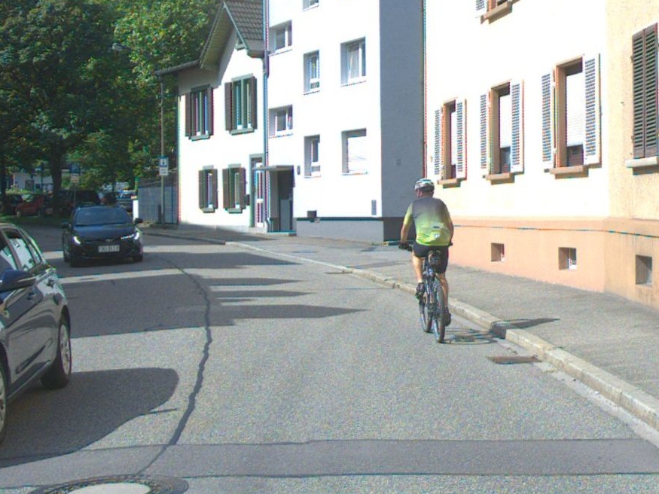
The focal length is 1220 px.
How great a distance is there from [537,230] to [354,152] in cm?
2102

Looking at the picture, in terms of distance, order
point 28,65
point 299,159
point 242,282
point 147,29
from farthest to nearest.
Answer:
point 147,29 > point 28,65 > point 299,159 > point 242,282

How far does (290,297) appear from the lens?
1948 centimetres

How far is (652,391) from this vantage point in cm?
907

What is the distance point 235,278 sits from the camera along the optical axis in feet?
80.7

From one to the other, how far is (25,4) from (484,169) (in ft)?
163

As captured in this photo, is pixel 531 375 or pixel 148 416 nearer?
pixel 148 416

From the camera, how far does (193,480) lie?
691 cm

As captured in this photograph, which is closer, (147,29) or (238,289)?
(238,289)

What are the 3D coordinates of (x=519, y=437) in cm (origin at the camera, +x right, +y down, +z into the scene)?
(125, 120, 799)

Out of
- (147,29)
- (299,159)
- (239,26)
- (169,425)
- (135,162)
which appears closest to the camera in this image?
(169,425)

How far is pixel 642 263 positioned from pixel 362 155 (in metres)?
25.2

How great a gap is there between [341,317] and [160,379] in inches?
229

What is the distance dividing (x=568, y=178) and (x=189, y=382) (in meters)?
9.45

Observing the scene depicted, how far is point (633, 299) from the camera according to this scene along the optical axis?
15.3 metres

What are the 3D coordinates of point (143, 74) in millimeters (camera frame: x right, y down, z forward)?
(-9595, -8526, 64409)

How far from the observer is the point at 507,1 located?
68.7 feet

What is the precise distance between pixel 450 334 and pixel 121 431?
18.4ft

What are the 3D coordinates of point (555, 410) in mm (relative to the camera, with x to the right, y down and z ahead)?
(1674, 1164, 8962)

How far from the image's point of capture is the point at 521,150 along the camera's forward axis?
67.0 feet

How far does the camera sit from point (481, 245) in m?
22.8

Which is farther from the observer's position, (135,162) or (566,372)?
(135,162)

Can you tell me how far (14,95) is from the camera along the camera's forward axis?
227 ft
